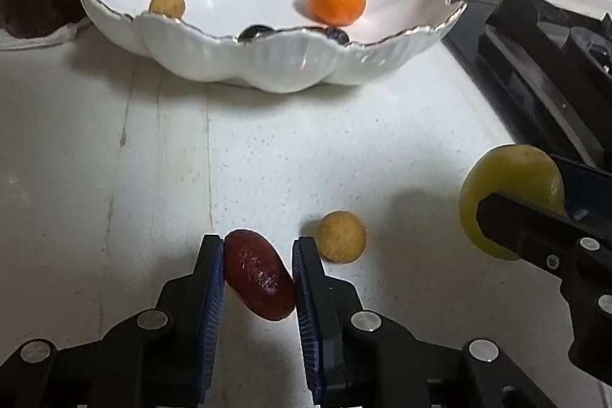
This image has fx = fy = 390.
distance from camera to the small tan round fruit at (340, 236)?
15.8 cm
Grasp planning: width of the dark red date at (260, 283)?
1.8 cm
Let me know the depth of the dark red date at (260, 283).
11.1 cm
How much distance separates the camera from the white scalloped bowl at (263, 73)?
19.0 cm
